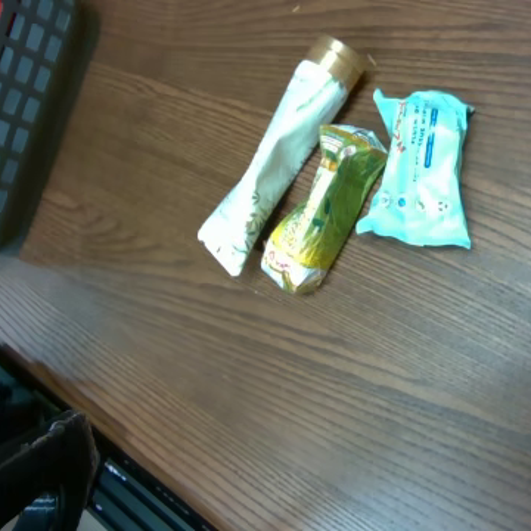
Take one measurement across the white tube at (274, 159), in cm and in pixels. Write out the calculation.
Real size: about 20.7 cm
Edge pixels: (215, 258), (343, 46)
Size in the image = sqrt((343 - 215)^2 + (258 - 46)^2) = 248 px
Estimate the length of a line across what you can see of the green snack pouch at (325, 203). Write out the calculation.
Real size: about 14.3 cm
Edge pixels: (285, 289), (361, 128)
Size in the image = sqrt((361 - 285)^2 + (289 - 128)^2) = 178 px
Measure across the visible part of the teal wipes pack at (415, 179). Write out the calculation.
Real size: about 11.7 cm
Edge pixels: (412, 243), (421, 92)
Size in the image = sqrt((421 - 412)^2 + (243 - 92)^2) = 151 px
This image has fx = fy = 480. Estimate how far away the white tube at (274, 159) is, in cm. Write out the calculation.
Distance = focal length * real size / size in the image = 480 * 20.7 / 248 = 40.1 cm
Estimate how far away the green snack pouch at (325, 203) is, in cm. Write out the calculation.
Distance = focal length * real size / size in the image = 480 * 14.3 / 178 = 38.6 cm
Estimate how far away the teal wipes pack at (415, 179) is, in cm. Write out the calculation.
Distance = focal length * real size / size in the image = 480 * 11.7 / 151 = 37.2 cm
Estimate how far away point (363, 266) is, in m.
0.40
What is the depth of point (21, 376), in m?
0.53
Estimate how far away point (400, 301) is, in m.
0.38
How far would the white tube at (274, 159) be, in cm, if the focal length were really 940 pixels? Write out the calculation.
Distance = focal length * real size / size in the image = 940 * 20.7 / 248 = 78.5 cm
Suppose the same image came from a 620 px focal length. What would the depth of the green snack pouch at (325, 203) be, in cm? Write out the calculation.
Distance = focal length * real size / size in the image = 620 * 14.3 / 178 = 49.8 cm
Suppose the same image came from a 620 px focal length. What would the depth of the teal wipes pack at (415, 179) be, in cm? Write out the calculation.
Distance = focal length * real size / size in the image = 620 * 11.7 / 151 = 48.0 cm
